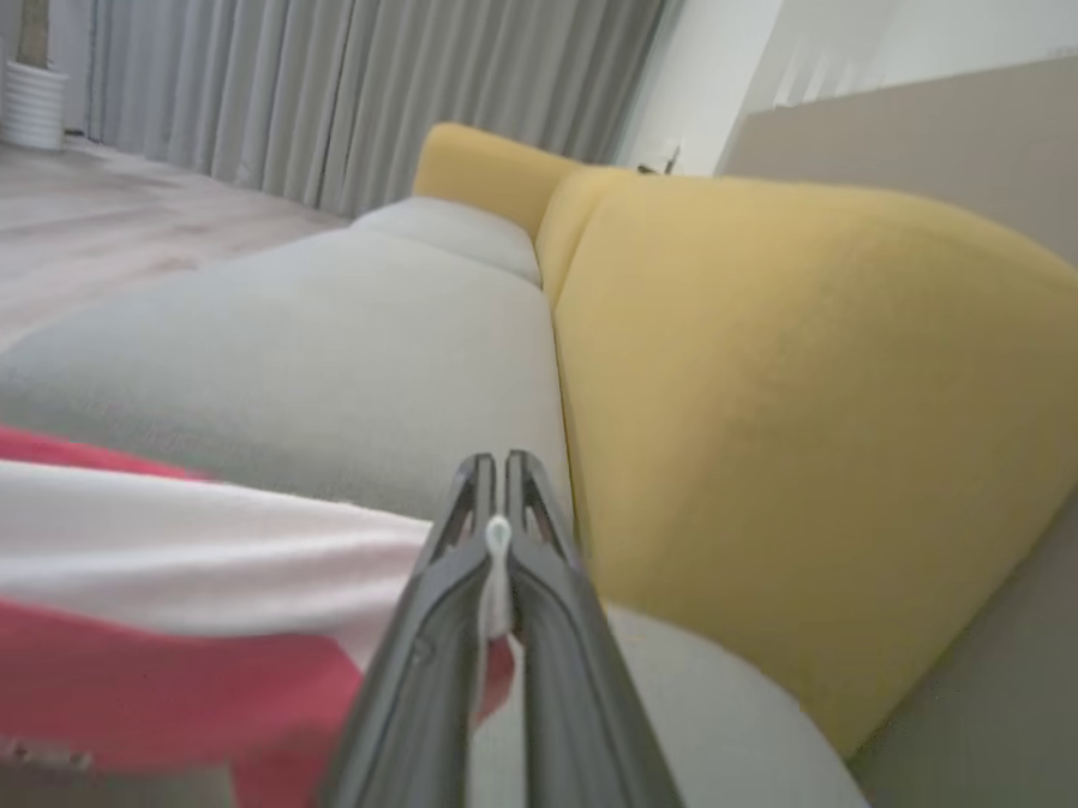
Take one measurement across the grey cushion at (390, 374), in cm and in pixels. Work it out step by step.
Real size ≈ 53.7 cm
Edge pixels: (77, 315), (561, 406)
Apparent size = sqrt((561 - 77)^2 + (406 - 315)^2) = 492 px
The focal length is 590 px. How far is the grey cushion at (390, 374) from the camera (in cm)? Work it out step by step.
Distance = focal length * real size / apparent size = 590 * 53.7 / 492 = 64.4 cm
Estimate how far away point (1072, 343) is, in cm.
40.0
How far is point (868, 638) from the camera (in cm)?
49.4
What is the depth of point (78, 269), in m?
1.592
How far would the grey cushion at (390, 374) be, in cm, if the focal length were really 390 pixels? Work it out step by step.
Distance = focal length * real size / apparent size = 390 * 53.7 / 492 = 42.6 cm
